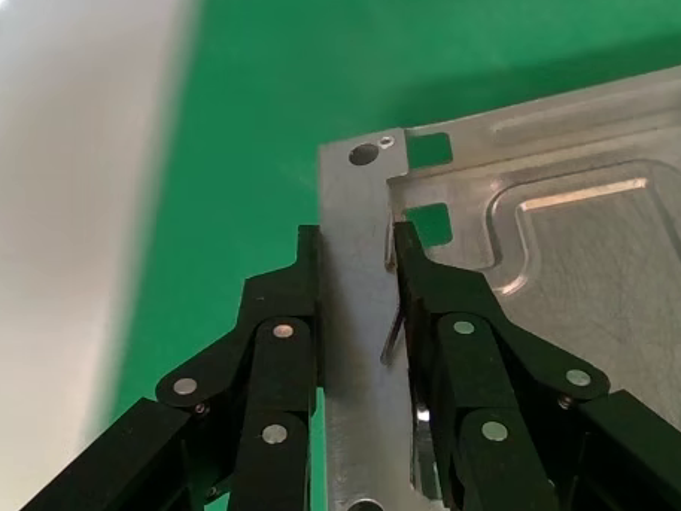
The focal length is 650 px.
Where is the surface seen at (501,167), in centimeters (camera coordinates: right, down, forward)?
(4.9, -2.7, 20.1)

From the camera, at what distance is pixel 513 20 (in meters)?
0.242

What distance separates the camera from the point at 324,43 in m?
0.269

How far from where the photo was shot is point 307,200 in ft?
0.807

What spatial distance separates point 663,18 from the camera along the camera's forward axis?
0.223m

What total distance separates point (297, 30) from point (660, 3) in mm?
140

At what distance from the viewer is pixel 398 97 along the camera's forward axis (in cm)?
24.8

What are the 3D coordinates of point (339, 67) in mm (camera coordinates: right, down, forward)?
(-1, -77, 262)

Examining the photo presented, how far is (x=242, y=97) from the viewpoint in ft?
0.904

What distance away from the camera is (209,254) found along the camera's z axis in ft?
0.839

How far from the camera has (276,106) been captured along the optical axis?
0.267 meters

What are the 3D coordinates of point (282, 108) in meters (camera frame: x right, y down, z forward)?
(-0.024, -0.061, 0.265)

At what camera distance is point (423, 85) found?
246 millimetres
